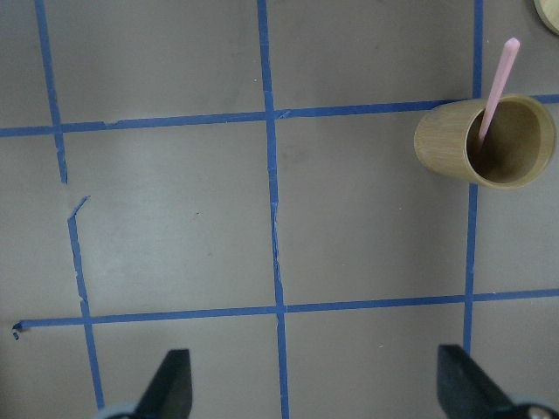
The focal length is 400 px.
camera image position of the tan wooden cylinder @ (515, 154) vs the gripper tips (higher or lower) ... higher
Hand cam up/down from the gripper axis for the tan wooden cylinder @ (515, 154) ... up
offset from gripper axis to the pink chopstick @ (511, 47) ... 0.133 m right; 0.152 m up
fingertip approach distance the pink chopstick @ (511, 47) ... 0.108 m
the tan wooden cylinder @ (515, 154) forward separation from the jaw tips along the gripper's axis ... 0.249 m
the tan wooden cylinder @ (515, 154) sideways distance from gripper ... 0.220 m right
